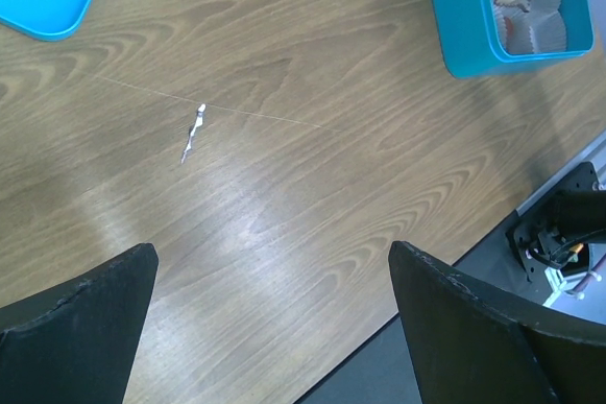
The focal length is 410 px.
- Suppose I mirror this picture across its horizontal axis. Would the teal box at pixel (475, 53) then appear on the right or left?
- right
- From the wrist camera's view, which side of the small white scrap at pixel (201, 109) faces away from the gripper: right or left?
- left
